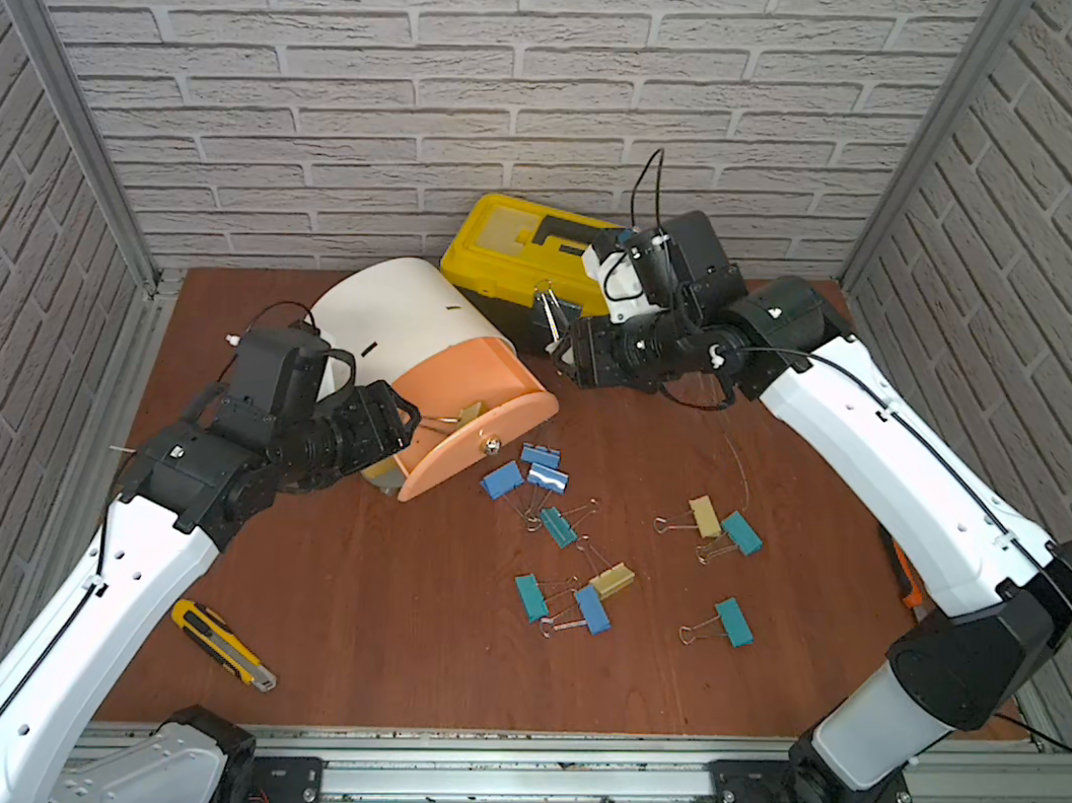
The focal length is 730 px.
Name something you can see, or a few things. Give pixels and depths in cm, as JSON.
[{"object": "blue binder clip", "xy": [507, 477], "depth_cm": 98.4}, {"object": "teal binder clip", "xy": [558, 525], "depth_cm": 94.0}, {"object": "teal binder clip", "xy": [727, 621], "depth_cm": 87.1}, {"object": "yellow utility knife", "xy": [217, 638], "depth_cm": 84.5}, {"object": "blue binder clip shiny", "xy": [551, 479], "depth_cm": 97.5}]
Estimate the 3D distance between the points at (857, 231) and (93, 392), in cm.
123.6
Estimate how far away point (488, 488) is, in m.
0.975
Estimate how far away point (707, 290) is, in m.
0.557
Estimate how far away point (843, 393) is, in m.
0.481
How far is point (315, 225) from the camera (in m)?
1.190
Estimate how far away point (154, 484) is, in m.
0.480
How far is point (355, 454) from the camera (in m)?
0.638
